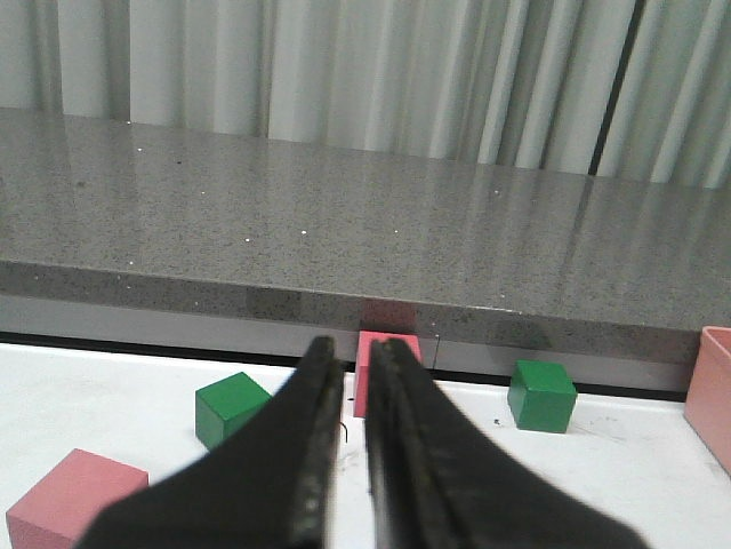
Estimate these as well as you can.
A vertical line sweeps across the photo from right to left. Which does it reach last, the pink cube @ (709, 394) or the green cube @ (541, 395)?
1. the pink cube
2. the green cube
2
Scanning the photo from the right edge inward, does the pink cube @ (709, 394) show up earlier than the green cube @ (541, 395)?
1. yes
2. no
1
